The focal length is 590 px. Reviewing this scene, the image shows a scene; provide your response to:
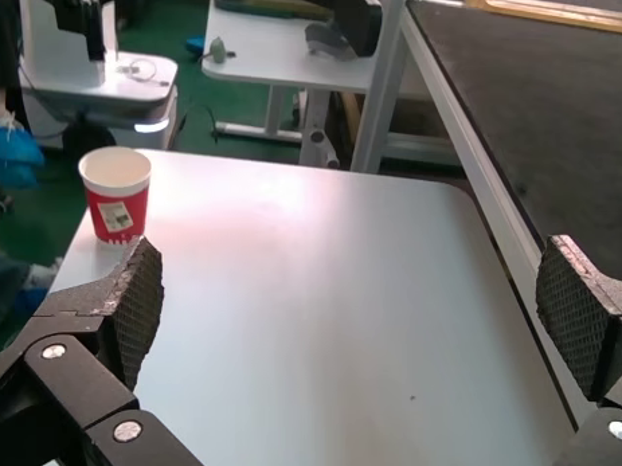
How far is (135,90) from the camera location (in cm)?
225.1

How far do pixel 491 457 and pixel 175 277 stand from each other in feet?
1.39

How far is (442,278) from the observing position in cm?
81.1

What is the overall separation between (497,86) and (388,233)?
0.849 ft

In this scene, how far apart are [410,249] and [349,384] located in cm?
26.9

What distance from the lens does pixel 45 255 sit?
1.97m

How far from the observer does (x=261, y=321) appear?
71.2 cm

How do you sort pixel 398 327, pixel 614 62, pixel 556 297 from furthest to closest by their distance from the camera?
pixel 614 62
pixel 398 327
pixel 556 297

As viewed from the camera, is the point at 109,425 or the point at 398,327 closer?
the point at 109,425

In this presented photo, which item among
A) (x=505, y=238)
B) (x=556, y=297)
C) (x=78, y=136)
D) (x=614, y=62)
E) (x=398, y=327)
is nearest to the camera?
(x=556, y=297)

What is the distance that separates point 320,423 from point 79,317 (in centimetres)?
53.2

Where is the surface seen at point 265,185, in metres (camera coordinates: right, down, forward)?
(-0.073, -0.076, 0.939)

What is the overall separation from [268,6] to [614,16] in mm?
908

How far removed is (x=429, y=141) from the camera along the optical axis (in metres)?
1.28

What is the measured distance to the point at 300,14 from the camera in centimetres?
165.7

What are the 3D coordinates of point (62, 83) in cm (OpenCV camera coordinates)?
(-93.7, -56.3, 218.5)

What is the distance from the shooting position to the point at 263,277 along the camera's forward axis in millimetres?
773

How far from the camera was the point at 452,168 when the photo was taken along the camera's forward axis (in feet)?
4.31

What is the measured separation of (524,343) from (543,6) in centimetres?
70.3

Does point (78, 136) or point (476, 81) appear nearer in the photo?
point (476, 81)

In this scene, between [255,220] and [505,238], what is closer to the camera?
[505,238]

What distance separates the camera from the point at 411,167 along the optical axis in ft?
4.32

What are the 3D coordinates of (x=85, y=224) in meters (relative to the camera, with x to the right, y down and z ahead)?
(-0.304, -0.011, 0.787)
